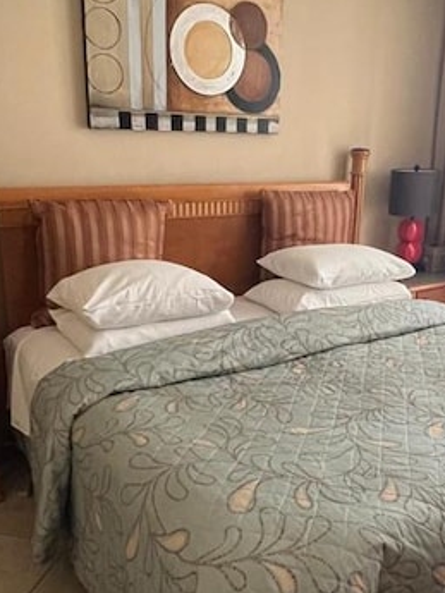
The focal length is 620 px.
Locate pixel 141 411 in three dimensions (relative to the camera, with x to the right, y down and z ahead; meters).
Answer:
(-0.22, 0.33, 1.76)

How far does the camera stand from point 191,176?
307 centimetres

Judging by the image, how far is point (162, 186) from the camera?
2.95 meters

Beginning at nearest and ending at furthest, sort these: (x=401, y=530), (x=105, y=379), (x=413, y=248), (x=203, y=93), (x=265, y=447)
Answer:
(x=401, y=530)
(x=265, y=447)
(x=105, y=379)
(x=203, y=93)
(x=413, y=248)

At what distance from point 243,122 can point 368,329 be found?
129 cm

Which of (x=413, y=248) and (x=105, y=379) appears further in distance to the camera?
(x=413, y=248)

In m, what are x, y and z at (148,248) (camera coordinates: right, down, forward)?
(-0.30, -0.19, 2.76)

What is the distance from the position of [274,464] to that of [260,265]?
5.73ft

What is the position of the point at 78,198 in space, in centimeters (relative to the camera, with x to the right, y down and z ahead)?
(-60, -41, 279)

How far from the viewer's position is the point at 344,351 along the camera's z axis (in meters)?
2.26

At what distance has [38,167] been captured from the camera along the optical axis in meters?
2.75

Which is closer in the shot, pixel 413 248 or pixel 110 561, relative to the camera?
pixel 110 561

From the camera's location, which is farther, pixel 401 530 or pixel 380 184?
pixel 380 184

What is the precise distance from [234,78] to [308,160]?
62 cm

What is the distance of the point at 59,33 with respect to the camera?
2.69 metres

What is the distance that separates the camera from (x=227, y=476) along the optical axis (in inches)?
56.0

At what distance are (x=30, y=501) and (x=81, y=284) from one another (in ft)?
2.93

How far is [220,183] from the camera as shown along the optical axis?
10.3ft

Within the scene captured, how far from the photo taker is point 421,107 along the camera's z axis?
145 inches

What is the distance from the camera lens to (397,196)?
135 inches

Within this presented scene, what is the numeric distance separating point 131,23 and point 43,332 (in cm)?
135

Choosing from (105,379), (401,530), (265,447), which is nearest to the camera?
(401,530)

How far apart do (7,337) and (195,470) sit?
4.83ft
